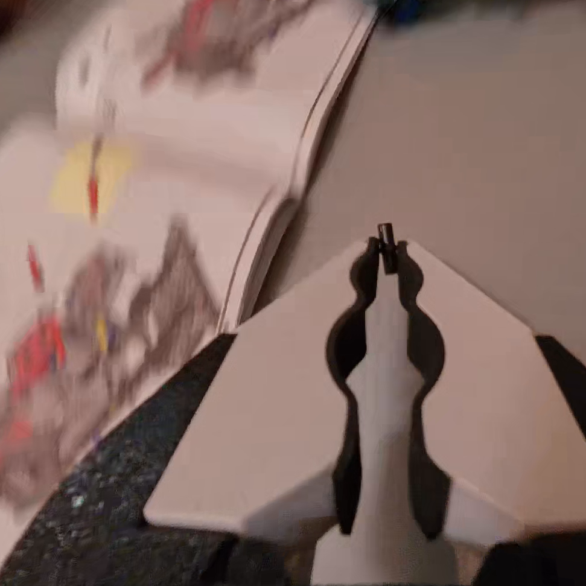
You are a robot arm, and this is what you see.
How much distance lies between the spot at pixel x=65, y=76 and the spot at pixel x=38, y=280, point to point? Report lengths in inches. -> around 3.7in
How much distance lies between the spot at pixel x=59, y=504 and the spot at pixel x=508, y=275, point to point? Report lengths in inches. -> around 6.1in
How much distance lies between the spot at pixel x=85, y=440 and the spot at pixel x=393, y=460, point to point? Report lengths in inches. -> around 4.7in
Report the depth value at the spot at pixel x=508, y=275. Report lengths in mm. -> around 174mm
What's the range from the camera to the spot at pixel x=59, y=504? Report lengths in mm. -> around 73mm
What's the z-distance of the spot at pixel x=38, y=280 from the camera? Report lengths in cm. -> around 22.6cm
